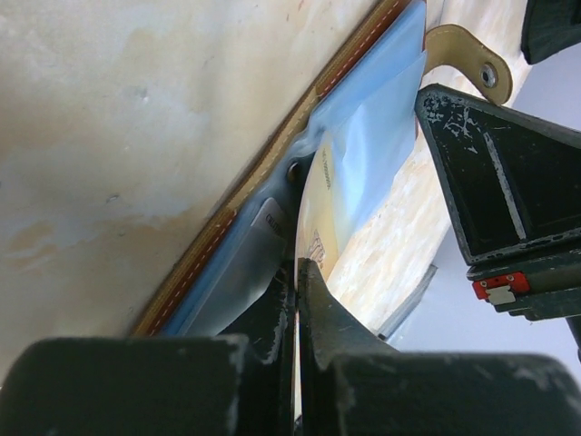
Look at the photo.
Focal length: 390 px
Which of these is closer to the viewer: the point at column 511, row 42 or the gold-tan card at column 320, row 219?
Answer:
gold-tan card at column 320, row 219
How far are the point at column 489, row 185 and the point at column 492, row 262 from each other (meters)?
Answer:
0.032
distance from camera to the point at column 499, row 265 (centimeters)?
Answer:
15.1
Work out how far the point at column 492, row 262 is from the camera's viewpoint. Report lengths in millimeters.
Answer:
157
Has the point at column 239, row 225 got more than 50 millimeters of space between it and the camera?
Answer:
Yep.
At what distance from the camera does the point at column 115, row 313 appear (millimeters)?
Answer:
98
